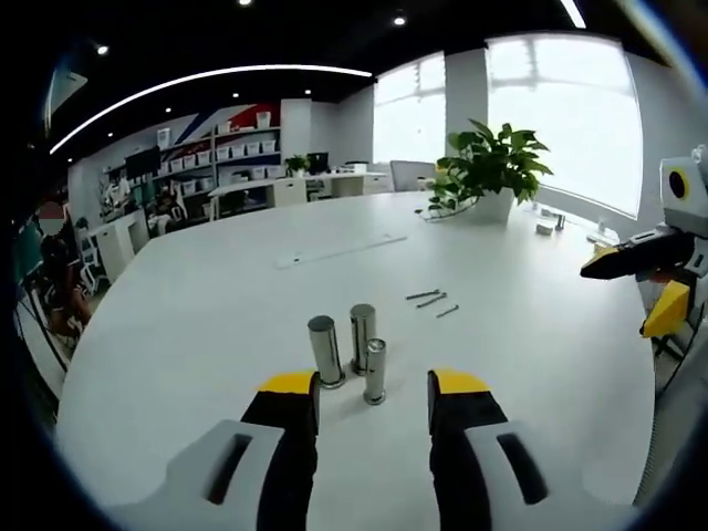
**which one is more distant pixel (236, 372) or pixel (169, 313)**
pixel (169, 313)

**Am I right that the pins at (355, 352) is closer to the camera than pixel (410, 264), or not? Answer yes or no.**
yes

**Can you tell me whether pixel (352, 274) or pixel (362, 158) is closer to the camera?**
pixel (352, 274)

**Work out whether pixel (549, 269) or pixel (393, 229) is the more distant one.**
pixel (393, 229)

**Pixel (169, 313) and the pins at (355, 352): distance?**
about 29.5 cm

